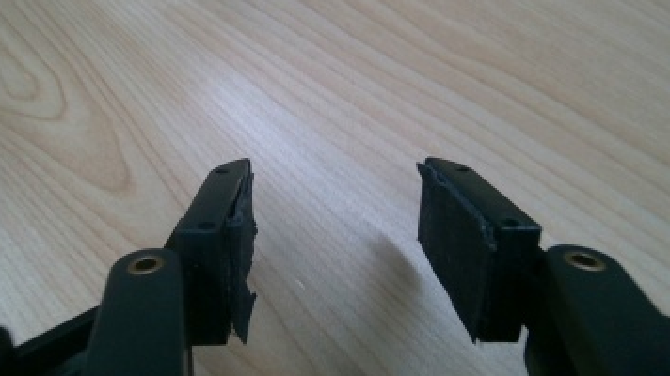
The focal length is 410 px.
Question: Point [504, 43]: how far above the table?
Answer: Relative to the table, the height of point [504, 43] is 0.000 m.

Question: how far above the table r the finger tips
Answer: The tool tip's height over the table is 0.015 m.

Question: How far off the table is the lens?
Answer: The camera is 0.115 m above the table.

